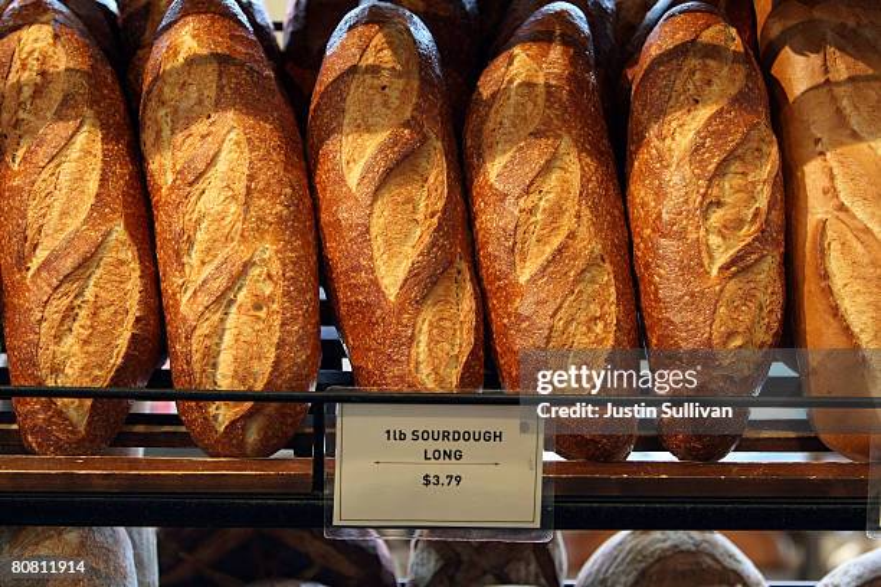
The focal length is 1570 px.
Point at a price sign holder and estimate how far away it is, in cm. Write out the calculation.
Pixel: (438, 472)
Endpoints: (326, 466), (541, 478)
Apparent size = sqrt((541 - 326)**2 + (478 - 466)**2) = 215 px
Physical size ~ 11.6 cm
Depth = focal length * physical size / apparent size = 1570 * 11.6 / 215 = 84.7 cm
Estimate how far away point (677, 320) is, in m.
0.89
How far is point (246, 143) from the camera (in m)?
0.90
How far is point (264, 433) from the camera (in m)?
0.89
